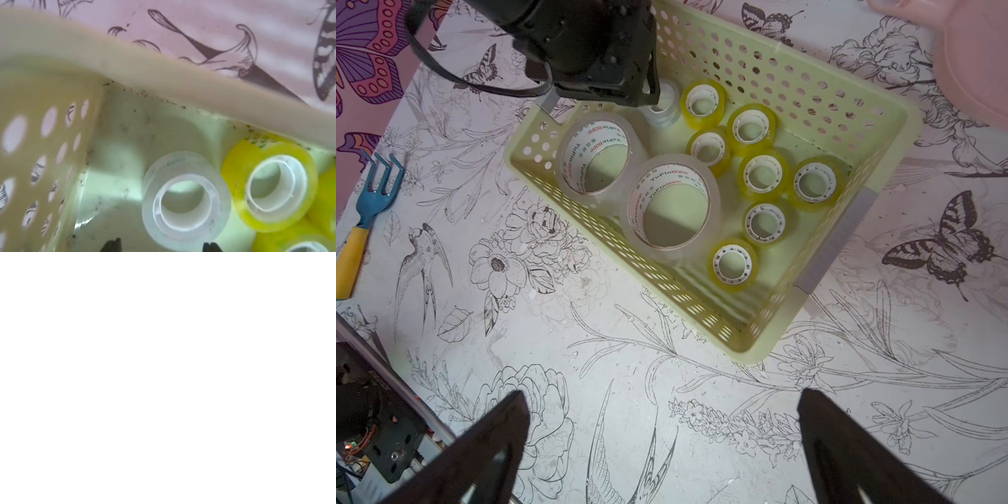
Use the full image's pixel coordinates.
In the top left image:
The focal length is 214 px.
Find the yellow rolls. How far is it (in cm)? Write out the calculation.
Pixel: (233, 173)
Opposite edges: (255, 136), (290, 225)
Apparent size = sqrt((290 - 255)**2 + (225 - 136)**2) = 96 px
True size ~ 5.1 cm
Distance = focal length * true size / apparent size = 214 * 5.1 / 96 = 11.4 cm
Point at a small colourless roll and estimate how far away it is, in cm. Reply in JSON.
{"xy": [184, 238], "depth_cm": 12.8}
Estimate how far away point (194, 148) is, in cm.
12.3
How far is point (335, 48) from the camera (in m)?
0.119
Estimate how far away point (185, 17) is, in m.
0.109
